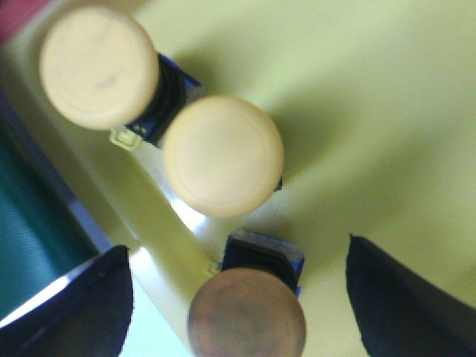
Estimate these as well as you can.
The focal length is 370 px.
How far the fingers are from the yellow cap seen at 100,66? 3.2 inches from the fingertips.
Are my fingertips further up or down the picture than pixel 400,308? The fingertips are further up in the picture.
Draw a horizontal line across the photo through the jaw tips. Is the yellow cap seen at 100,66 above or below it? The yellow cap seen at 100,66 appears above the jaw tips in the photo.
